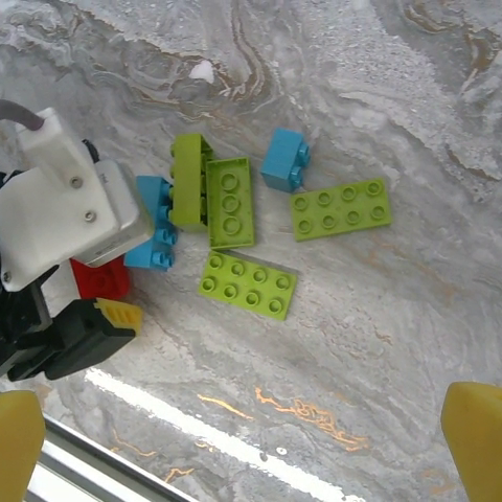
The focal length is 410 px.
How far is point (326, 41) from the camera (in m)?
0.302
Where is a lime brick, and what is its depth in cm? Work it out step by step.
Position in the image: (258, 288)
Opposite edges: (204, 272), (291, 299)
Span in the image = √((291 - 204)² + (299 - 272)²) = 91 px
True span ≈ 6.3 cm
Depth = focal length · true span / span in the image = 410 · 6.3 / 91 = 28.4 cm
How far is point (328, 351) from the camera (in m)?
0.268
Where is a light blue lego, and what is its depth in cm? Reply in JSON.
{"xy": [289, 154], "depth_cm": 26.2}
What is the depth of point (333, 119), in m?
0.292
